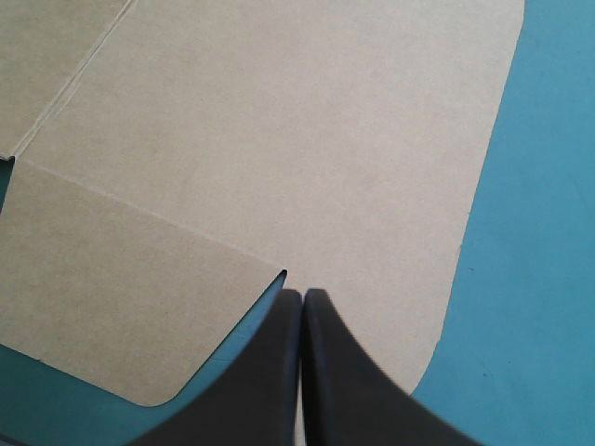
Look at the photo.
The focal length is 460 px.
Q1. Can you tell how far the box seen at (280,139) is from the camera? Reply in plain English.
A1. Approximately 31.5 centimeters.

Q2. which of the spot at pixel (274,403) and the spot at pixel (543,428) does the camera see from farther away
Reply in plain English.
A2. The farther one is the spot at pixel (543,428).

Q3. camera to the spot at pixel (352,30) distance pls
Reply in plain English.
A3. Roughly 35.8 centimeters.

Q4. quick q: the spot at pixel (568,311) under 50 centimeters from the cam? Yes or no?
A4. Yes

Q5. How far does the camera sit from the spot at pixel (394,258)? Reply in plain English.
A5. About 29.5 centimeters.

